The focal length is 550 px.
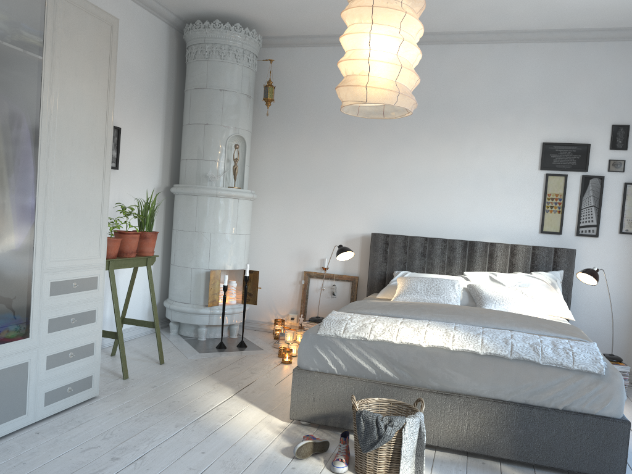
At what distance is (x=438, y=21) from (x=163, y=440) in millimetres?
3757

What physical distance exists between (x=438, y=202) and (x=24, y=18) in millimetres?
3566

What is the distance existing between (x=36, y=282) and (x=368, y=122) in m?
3.27

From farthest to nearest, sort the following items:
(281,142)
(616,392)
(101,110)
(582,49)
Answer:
(281,142) → (582,49) → (101,110) → (616,392)

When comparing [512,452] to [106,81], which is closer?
[512,452]

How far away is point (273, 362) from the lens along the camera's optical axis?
423 centimetres

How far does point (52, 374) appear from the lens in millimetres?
2837

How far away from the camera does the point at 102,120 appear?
303 cm

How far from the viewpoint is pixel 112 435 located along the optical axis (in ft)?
8.83

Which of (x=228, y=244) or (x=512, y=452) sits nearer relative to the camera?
(x=512, y=452)

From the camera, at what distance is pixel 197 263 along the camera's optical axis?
472 cm

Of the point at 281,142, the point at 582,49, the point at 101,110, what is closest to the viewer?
the point at 101,110

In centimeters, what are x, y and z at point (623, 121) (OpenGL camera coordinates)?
(249, 102, -443)

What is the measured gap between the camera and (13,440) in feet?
8.39

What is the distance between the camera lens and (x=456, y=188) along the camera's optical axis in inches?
190

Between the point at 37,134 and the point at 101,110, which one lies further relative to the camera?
the point at 37,134

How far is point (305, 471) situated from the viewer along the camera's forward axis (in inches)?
96.9

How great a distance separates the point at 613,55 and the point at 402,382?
3.40 m

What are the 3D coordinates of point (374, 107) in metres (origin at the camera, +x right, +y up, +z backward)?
(0.25, 0.60, -2.35)

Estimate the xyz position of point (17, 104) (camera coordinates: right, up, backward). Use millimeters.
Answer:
(-2027, 968, -3718)

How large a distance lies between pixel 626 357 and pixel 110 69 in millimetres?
4384

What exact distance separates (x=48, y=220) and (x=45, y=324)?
1.73ft

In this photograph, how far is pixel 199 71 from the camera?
15.5 feet
